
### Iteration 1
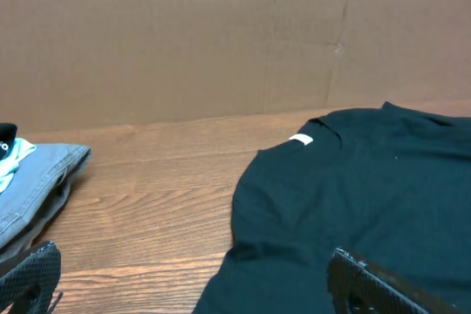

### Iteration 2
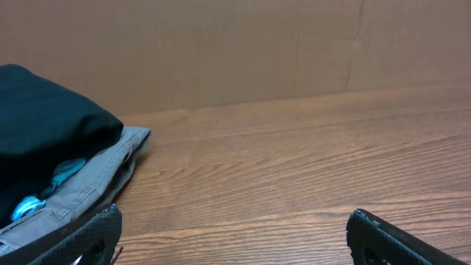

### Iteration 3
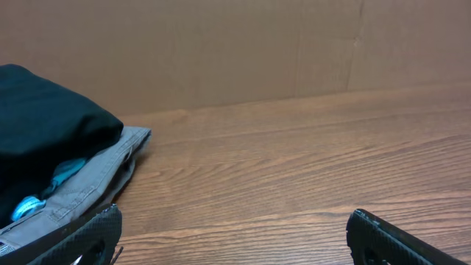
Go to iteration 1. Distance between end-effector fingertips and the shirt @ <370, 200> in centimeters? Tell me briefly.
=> Looks like 35.1 cm.
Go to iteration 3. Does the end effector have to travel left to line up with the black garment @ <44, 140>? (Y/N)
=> Y
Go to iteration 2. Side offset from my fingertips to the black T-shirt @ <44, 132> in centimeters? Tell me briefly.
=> Roughly 20.7 cm to the left.
